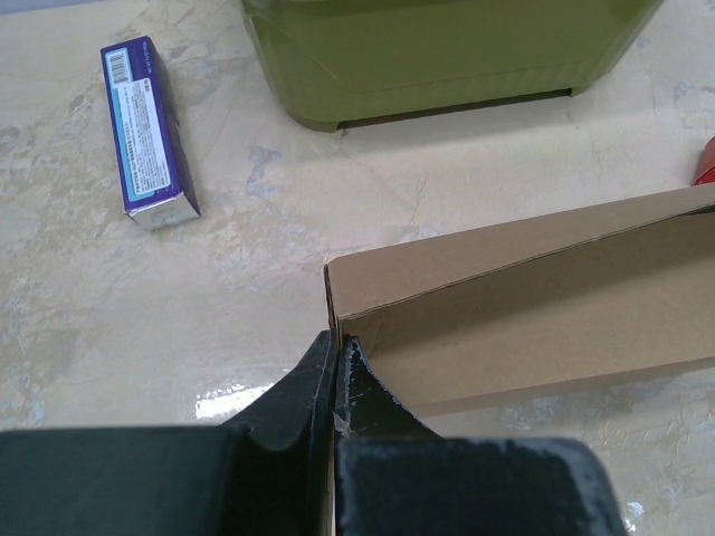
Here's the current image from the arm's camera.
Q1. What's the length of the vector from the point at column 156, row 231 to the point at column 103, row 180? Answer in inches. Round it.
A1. That's roughly 3in.

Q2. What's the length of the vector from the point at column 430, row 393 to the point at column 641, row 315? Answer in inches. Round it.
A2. That's roughly 4in.

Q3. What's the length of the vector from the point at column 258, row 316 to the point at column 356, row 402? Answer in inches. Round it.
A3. That's roughly 11in.

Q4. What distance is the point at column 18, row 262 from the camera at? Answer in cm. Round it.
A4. About 37cm from the camera.

